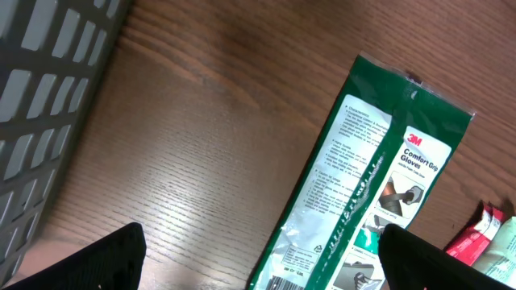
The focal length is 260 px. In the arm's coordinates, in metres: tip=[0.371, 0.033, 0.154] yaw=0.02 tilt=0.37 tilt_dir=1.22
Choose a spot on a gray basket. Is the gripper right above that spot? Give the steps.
Gray basket: pixel (58, 32)
Where the gripper would land: (235, 162)
Gap right in the picture ≈ -0.097 m
Gap up in the picture ≈ 0.087 m
Picture right, in the arm's axes = (cos(yaw), sin(yaw)) = (cos(0.02), sin(0.02)) = (1.000, 0.020)
Picture up, in the arm's axes = (-sin(yaw), cos(yaw)) = (-0.020, 1.000)
Move = gap right × picture right + gap up × picture up = -0.097 × (1.000, 0.020) + 0.087 × (-0.020, 1.000) = (-0.099, 0.085) m
Goal = tip + move = (0.371, 0.033) + (-0.099, 0.085) = (0.272, 0.118) m
Distance to move = √((-0.099)² + 0.085²) = 0.130 m
Lined up (within 0.02 m)? 0.130 ≥ 0.02, so no
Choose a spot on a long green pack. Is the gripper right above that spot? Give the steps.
Long green pack: pixel (393, 132)
Where the gripper would land: (235, 162)
Gap right in the picture ≈ 0.151 m
Gap up in the picture ≈ 0.030 m
Picture right, in the arm's axes = (cos(yaw), sin(yaw)) = (cos(0.02), sin(0.02)) = (1.000, 0.020)
Picture up, in the arm's axes = (-sin(yaw), cos(yaw)) = (-0.020, 1.000)
Move = gap right × picture right + gap up × picture up = 0.151 × (1.000, 0.020) + 0.030 × (-0.020, 1.000) = (0.150, 0.033) m
Goal = tip + move = (0.371, 0.033) + (0.150, 0.033) = (0.521, 0.066) m
Distance to move = √(0.150² + 0.033²) = 0.154 m
Lined up (within 0.02 m)? 0.154 ≥ 0.02, so no
